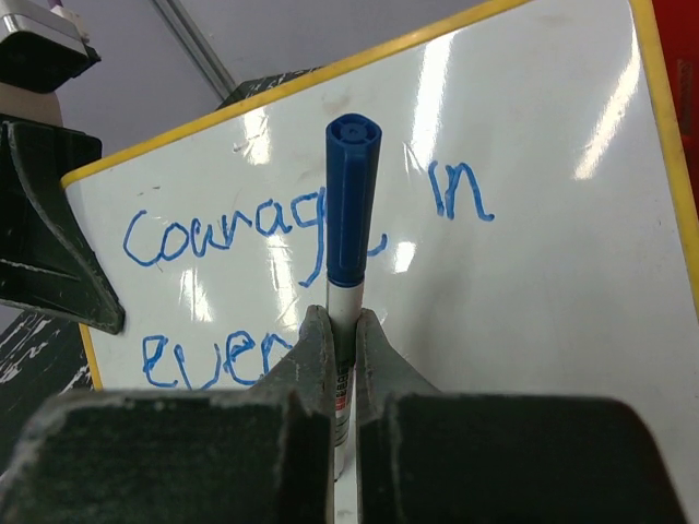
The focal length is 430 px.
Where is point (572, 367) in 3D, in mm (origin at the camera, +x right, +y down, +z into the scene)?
(80, 37, 156)

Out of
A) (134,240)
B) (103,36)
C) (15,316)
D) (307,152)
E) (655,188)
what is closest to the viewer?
(655,188)

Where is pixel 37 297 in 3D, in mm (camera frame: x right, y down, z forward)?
(-180, 18, 241)

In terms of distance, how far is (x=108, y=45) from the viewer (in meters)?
0.62

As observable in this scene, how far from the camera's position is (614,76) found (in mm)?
145

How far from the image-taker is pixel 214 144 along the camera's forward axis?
0.20 m

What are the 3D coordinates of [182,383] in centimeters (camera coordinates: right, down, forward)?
(-9.0, 6.2, 22.4)

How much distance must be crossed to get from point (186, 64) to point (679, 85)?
28.79 inches

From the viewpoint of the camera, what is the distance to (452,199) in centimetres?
16.7

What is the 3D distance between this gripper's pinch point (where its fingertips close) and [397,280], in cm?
3.7

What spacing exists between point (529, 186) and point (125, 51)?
702 millimetres

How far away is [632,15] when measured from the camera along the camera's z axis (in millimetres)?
142

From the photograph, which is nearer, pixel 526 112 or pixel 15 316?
pixel 526 112

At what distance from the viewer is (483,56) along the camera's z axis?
160 millimetres

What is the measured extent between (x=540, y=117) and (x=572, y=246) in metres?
0.05

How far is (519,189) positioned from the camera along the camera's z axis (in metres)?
0.16

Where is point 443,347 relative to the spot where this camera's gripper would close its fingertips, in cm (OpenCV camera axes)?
(3.8, 1.3, 2.3)

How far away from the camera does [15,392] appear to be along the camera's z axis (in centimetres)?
43.9

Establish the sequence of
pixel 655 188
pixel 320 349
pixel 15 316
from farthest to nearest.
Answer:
1. pixel 15 316
2. pixel 655 188
3. pixel 320 349

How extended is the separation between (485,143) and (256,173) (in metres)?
0.10

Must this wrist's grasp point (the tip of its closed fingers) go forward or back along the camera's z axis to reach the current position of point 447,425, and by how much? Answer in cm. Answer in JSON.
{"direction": "back", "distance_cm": 11.6}

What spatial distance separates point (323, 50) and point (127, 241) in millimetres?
514

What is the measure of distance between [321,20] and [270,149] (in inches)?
19.39

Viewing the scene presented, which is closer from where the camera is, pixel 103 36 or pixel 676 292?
pixel 676 292

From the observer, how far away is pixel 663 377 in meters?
0.15

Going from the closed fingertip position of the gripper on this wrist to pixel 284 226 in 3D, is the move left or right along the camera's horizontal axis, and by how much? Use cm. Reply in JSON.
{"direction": "left", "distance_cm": 3.0}
